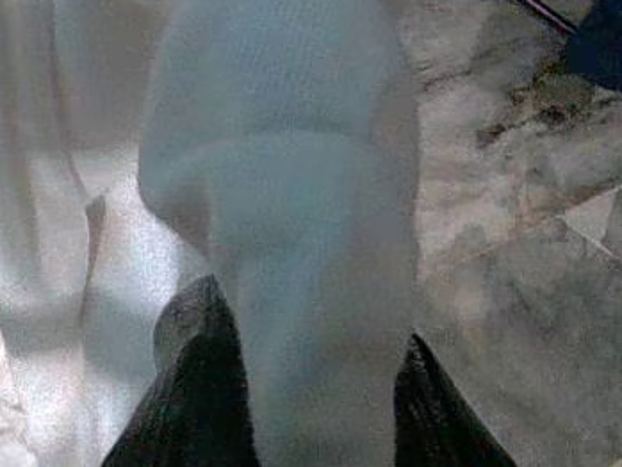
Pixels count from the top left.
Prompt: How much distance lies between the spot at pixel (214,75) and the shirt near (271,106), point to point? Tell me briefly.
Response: Roughly 0.8cm.

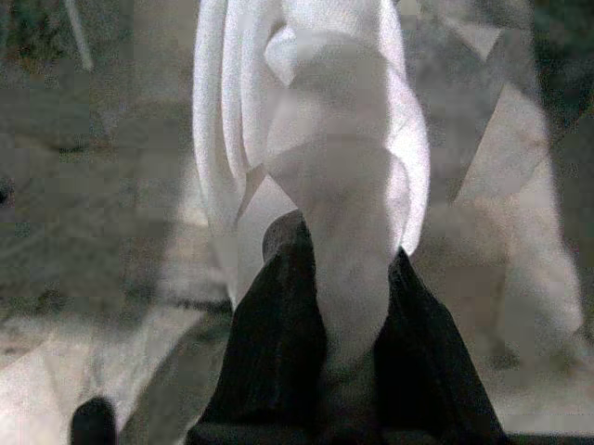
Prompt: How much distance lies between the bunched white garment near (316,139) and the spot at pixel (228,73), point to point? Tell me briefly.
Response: Roughly 5.3cm.

